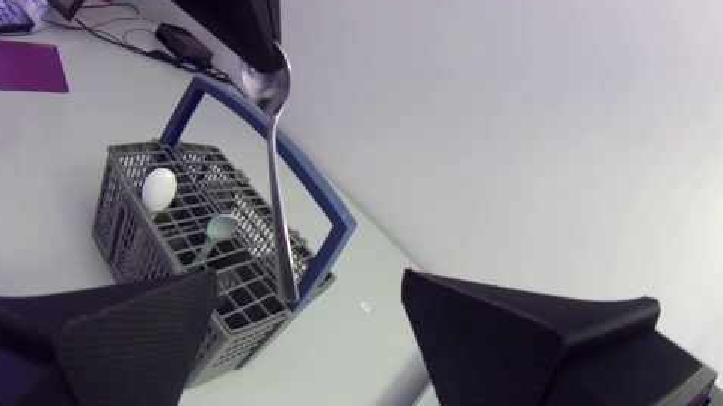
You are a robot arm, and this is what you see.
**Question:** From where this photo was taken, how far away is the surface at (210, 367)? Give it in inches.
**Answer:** 9.4

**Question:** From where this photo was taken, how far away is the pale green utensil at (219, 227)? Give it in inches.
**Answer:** 10.3

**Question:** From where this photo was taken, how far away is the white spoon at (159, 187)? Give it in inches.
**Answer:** 9.2

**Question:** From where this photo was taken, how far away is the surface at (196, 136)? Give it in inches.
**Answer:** 24.0

